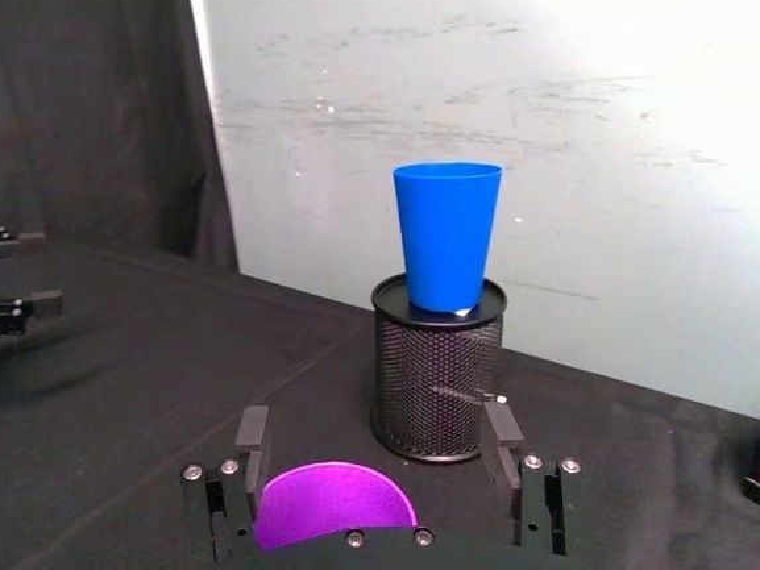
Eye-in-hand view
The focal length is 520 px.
true length of the blue cup at (x=445, y=200) ... 9.5 centimetres
the blue cup at (x=445, y=200)_width ... 5.0 centimetres
